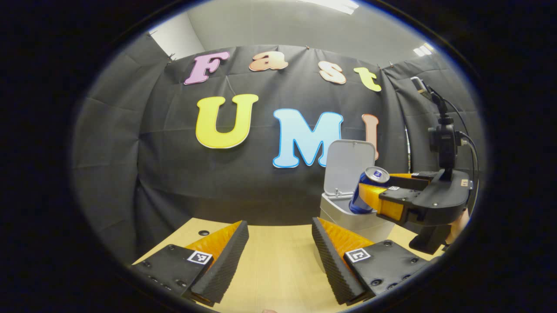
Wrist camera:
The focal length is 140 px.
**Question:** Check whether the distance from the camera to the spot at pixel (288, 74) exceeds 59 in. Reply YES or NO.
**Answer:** NO

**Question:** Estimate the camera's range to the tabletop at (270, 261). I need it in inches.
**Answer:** 15.9 in

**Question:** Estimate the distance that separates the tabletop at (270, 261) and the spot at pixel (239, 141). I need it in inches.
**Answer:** 25.1 in

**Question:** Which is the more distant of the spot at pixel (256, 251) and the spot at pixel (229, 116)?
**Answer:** the spot at pixel (229, 116)

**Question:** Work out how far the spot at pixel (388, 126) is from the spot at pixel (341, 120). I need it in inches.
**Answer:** 18.8 in

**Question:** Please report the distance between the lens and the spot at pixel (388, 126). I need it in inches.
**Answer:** 31.2 in

